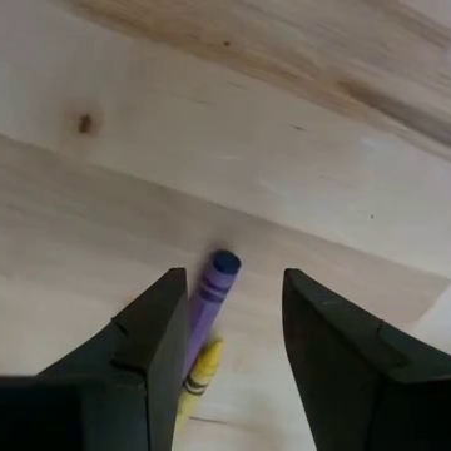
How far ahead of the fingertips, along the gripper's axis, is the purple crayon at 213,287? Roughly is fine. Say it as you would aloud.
one centimetre
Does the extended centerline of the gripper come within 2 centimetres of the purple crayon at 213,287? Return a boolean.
true
